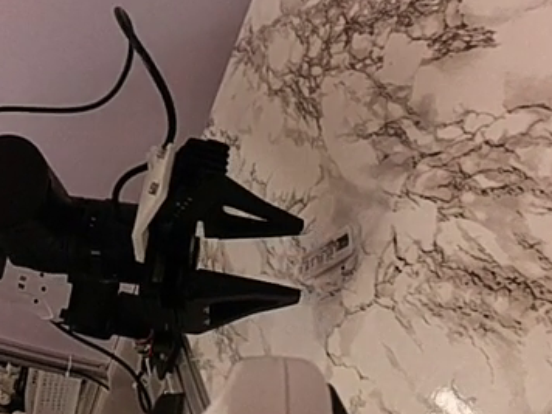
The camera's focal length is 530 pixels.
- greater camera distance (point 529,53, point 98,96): point 98,96
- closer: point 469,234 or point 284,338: point 469,234
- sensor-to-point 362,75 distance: 42.7 cm
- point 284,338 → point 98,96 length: 54.2 cm
